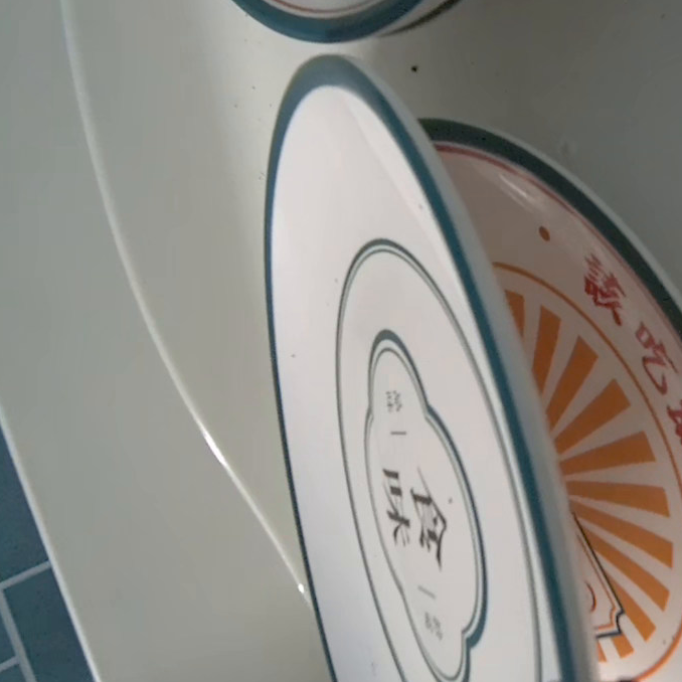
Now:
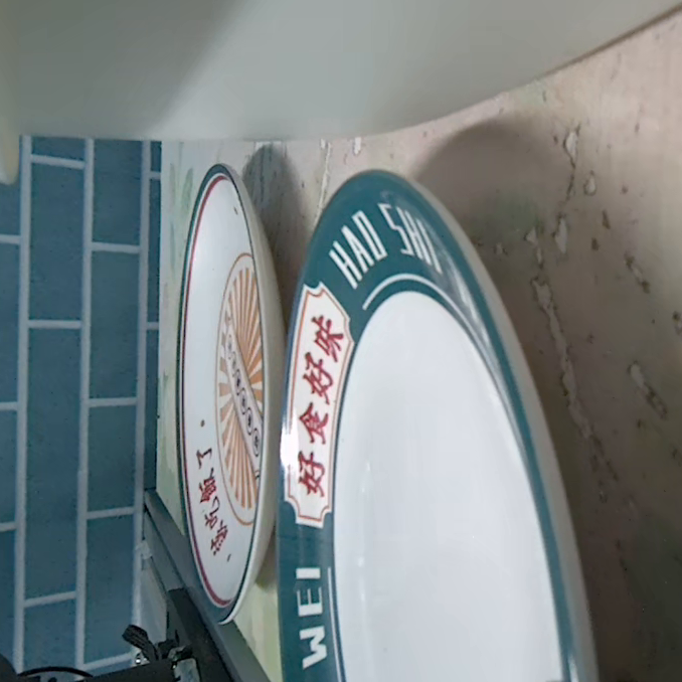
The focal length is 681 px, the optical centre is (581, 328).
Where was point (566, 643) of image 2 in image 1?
out of view
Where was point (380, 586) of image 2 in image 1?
out of view
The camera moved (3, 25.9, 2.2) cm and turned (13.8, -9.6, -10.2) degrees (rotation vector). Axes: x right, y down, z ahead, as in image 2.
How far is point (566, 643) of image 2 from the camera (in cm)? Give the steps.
Match in image 1: out of view, so can't triangulate
Depth by eye ≈ 8.0 cm
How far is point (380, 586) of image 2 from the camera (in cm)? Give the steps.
Match in image 1: out of view, so can't triangulate
Depth by eye ≈ 17.8 cm
